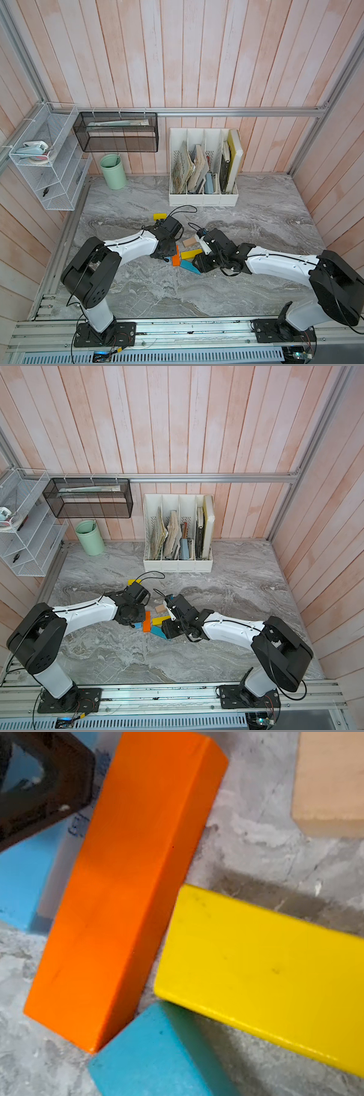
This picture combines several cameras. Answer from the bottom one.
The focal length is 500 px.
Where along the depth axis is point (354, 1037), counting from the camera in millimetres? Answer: 112
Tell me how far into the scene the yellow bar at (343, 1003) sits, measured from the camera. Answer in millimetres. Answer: 114
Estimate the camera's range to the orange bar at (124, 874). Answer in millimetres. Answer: 151
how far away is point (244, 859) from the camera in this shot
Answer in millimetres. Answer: 150
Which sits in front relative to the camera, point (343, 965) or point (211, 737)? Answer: point (343, 965)
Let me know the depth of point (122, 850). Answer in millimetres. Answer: 152
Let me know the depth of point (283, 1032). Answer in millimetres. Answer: 120
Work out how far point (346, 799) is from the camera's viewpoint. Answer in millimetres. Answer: 124
